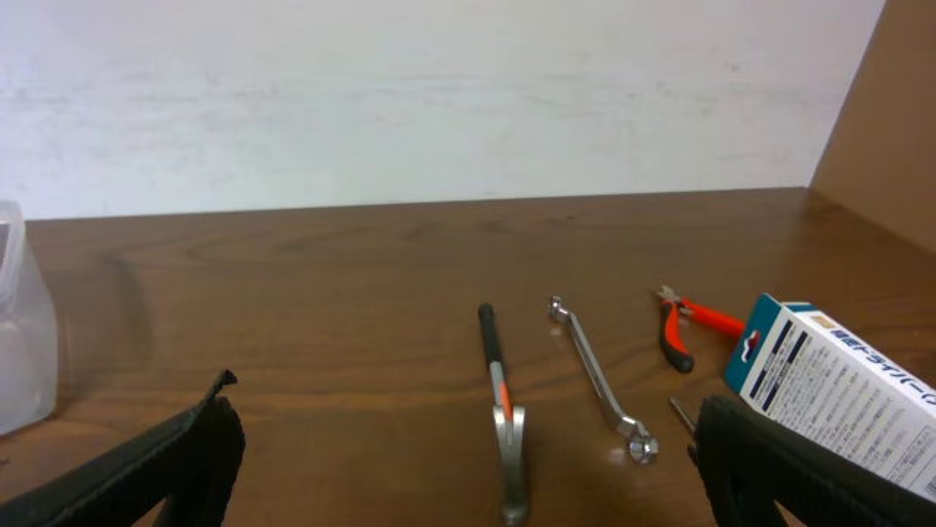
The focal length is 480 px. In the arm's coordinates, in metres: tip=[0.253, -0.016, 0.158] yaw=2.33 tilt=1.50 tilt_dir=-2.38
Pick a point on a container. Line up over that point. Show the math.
Container: at (27, 312)
Where the gripper would land: below the image
Error right in the image ~ -0.307 m
Error up in the image ~ 0.201 m
Image right, in the arm's axes = (cos(yaw), sin(yaw)) = (cos(2.33), sin(2.33)) = (-0.688, 0.725)
Image up, in the arm's axes = (-sin(yaw), cos(yaw)) = (-0.725, -0.688)
Move = error right * image right + error up * image up = -0.307 * (-0.688, 0.725) + 0.201 * (-0.725, -0.688) = (0.065, -0.361) m
Target = tip + move = (0.253, -0.016) + (0.065, -0.361) = (0.318, -0.377) m
Length of the move = sqrt(0.065**2 + (-0.361)**2) = 0.367 m
Lined up already (within 0.02 m)? 0.367 >= 0.02, so no
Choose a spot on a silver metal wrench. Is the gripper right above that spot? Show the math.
Silver metal wrench: at (629, 426)
Where the gripper would land: below the image
Error right in the image ~ 0.099 m
Error up in the image ~ 0.145 m
Image right, in the arm's axes = (cos(yaw), sin(yaw)) = (cos(2.33), sin(2.33)) = (-0.688, 0.725)
Image up, in the arm's axes = (-sin(yaw), cos(yaw)) = (-0.725, -0.688)
Move = error right * image right + error up * image up = 0.099 * (-0.688, 0.725) + 0.145 * (-0.725, -0.688) = (-0.173, -0.028) m
Target = tip + move = (0.253, -0.016) + (-0.173, -0.028) = (0.080, -0.044) m
Length of the move = sqrt((-0.173)**2 + (-0.028)**2) = 0.175 m
Lined up (within 0.02 m)? 0.175 >= 0.02, so no
